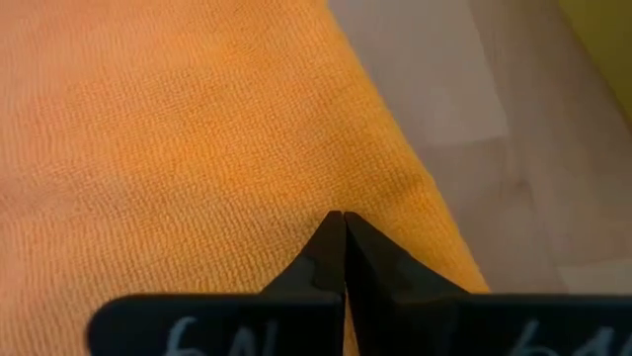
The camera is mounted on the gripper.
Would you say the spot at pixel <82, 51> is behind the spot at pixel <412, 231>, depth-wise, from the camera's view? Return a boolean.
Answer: true
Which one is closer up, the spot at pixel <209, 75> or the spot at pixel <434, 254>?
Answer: the spot at pixel <434, 254>
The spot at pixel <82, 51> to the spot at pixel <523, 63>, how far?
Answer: about 176mm
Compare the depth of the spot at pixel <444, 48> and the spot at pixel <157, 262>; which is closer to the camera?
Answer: the spot at pixel <157, 262>
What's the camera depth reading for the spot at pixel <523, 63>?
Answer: about 125mm
